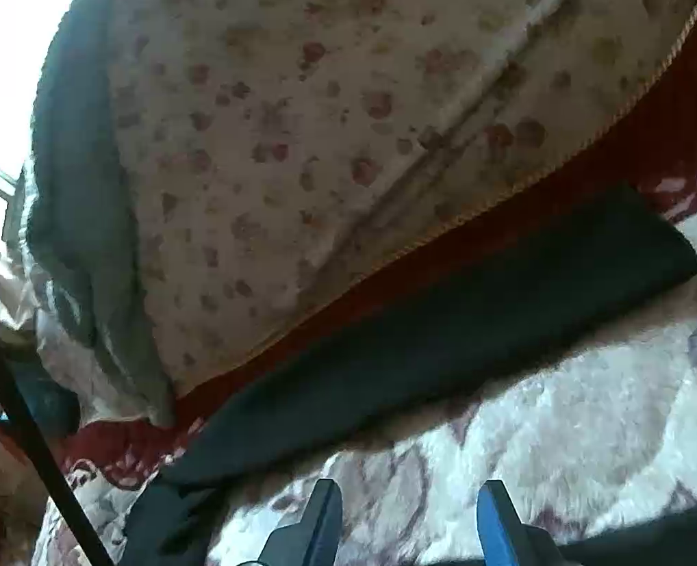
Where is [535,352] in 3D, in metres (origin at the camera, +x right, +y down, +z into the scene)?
(0.084, 0.029, 0.176)

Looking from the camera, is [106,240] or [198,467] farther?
[106,240]

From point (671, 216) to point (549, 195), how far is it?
0.11 metres

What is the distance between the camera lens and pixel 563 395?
0.505ft

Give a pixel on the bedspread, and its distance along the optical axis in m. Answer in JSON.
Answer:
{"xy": [605, 393], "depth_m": 0.141}

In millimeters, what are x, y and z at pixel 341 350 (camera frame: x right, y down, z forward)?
(-5, 46, 288)

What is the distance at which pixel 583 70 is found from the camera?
0.26m

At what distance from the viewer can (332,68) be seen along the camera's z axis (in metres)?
0.37

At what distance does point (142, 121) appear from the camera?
18.78 inches

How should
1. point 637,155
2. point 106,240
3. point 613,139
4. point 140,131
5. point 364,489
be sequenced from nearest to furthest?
point 364,489 → point 637,155 → point 613,139 → point 140,131 → point 106,240

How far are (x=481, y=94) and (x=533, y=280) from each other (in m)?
0.18

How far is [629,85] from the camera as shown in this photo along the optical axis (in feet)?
0.81

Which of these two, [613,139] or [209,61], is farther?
[209,61]

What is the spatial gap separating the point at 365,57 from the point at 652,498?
388mm

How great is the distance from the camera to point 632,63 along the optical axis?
240 millimetres

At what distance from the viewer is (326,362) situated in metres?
0.29

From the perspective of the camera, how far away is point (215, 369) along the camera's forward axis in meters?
0.55

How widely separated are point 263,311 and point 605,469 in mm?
401
